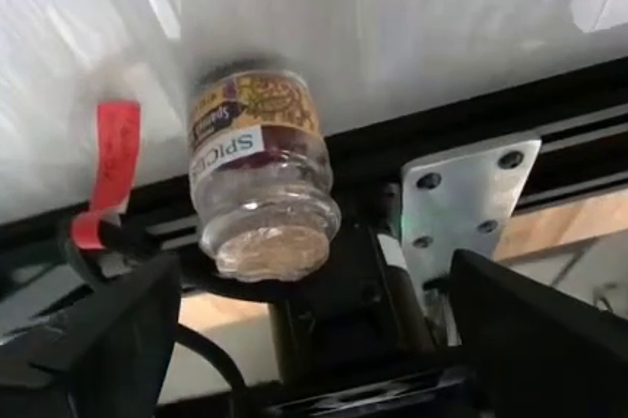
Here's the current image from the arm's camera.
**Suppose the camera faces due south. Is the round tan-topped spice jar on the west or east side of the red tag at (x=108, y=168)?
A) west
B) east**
A

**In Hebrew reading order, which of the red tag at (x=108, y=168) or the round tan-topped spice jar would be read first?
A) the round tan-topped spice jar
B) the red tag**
A

